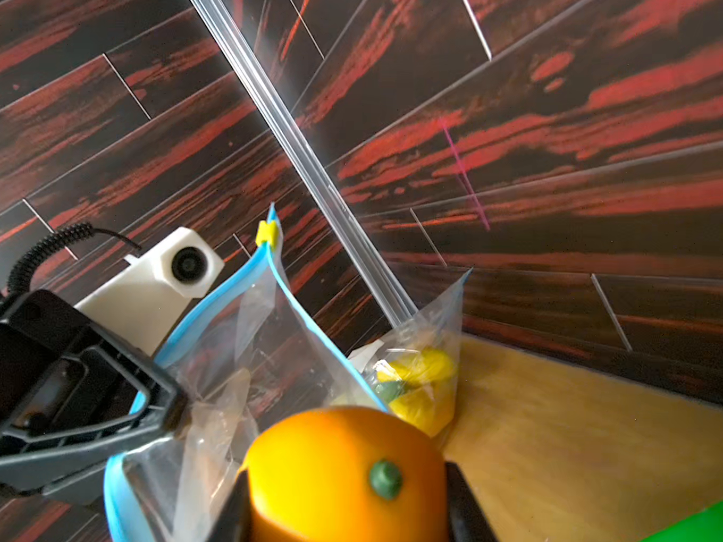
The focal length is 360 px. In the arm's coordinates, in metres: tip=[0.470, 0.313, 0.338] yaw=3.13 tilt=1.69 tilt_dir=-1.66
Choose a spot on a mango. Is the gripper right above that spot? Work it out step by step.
Mango: pixel (338, 509)
Going straight down, the gripper lands at: (337, 488)
Gap right in the picture ≈ 0.008 m
Gap up in the picture ≈ -0.019 m
Picture right, in the arm's axes = (cos(yaw), sin(yaw)) = (cos(3.13), sin(3.13)) = (-1.000, 0.012)
Picture up, in the arm's axes = (-sin(yaw), cos(yaw)) = (-0.012, -1.000)
Move = gap right · picture right + gap up · picture up = 0.008 · (-1.000, 0.012) + (-0.019) · (-0.012, -1.000) = (-0.008, 0.019) m
New position = tip + move = (0.470, 0.313) + (-0.008, 0.019) = (0.462, 0.332) m
Distance to move = √((-0.008)² + 0.019²) = 0.021 m
Lined up (within 0.02 m)? 0.021 ≥ 0.02, so no
